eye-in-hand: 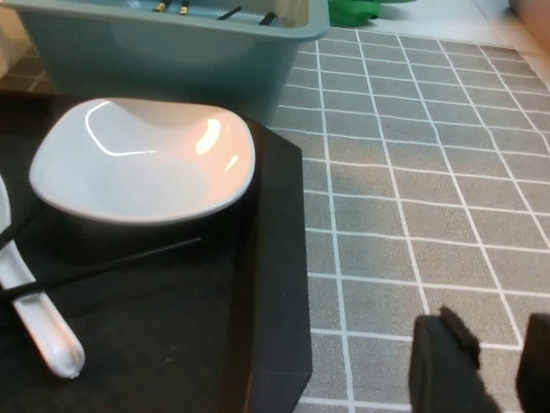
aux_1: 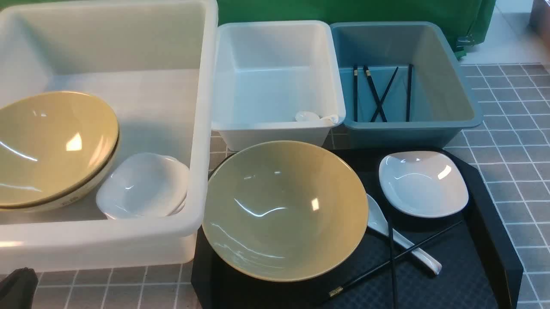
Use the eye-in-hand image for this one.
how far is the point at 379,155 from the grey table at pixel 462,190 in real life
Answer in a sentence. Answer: The estimated distance from the point at 379,155 to the grey table at pixel 462,190 is 7.2 cm.
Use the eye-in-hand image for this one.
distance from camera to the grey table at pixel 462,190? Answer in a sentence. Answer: The grey table at pixel 462,190 lies at roughly 40.2 cm from the camera.
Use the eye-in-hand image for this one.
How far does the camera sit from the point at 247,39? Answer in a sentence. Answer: Relative to the camera, the point at 247,39 sits at a depth of 35.0 cm.
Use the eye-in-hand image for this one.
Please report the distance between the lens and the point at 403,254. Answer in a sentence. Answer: From where the picture was taken, the point at 403,254 is about 33.9 cm away.
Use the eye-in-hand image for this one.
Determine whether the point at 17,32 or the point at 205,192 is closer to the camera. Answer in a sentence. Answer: Between the point at 17,32 and the point at 205,192, the lens is nearest to the point at 205,192.
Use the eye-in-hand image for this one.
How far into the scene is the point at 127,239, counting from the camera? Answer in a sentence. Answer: The distance between the lens and the point at 127,239 is 31.5 cm.
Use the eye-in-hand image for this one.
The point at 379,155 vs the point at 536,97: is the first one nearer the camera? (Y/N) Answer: Y
